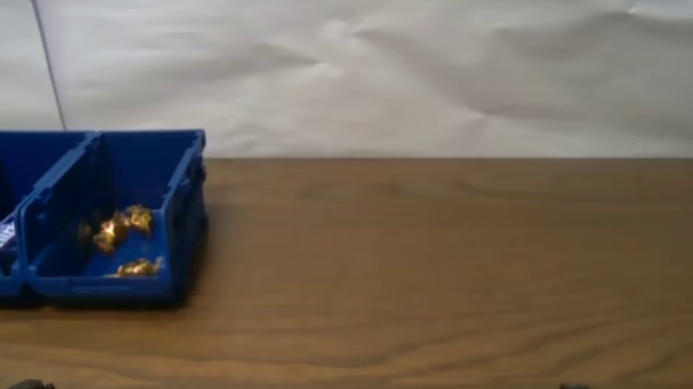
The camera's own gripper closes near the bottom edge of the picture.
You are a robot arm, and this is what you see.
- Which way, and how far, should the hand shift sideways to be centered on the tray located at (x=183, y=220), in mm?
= left 100
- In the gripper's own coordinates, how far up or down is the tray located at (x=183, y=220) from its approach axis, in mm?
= down 111
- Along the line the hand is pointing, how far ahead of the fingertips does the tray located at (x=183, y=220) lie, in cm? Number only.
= 27.4
